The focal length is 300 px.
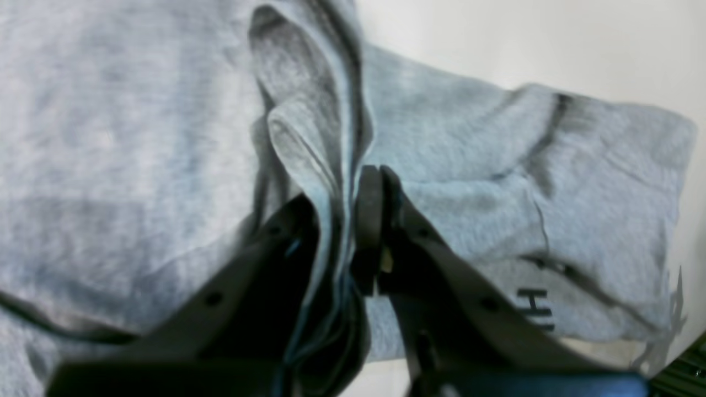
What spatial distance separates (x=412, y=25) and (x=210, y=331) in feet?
0.650

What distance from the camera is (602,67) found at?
0.903ft

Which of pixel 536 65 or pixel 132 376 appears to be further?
pixel 536 65

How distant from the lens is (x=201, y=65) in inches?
4.94

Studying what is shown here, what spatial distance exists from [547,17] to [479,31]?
0.079 m

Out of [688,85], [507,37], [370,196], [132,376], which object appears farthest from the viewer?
[688,85]

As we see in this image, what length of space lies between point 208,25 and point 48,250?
0.107 m

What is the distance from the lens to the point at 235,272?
0.070 m

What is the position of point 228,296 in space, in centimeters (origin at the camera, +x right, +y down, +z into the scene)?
(-2.7, 2.0, 6.2)

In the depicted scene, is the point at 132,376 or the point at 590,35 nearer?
the point at 132,376

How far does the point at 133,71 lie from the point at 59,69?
2.5 cm

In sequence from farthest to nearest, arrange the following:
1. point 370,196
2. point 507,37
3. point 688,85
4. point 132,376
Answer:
1. point 688,85
2. point 507,37
3. point 370,196
4. point 132,376

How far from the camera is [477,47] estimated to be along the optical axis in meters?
0.210

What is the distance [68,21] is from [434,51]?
18.1 cm

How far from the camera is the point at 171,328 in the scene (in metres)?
0.054

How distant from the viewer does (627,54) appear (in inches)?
11.42

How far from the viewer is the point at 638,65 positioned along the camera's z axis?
29.9cm

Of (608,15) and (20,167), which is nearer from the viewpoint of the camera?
(20,167)

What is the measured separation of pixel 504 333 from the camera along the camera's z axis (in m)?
0.055

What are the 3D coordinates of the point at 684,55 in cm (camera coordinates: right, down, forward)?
(37.2, -16.7, 33.3)

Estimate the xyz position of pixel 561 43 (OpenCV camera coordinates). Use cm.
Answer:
(17.0, -13.3, 25.0)

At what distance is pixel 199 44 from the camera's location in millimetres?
125
